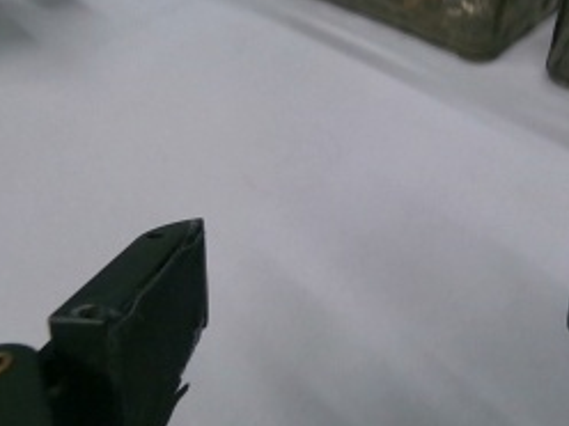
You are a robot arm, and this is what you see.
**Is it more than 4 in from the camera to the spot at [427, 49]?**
Yep

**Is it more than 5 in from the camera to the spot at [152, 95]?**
Yep

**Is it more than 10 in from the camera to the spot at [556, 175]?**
Nope

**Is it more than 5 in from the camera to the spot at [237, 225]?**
Yep

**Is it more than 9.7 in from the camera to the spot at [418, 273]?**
Nope

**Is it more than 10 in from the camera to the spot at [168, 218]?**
Nope

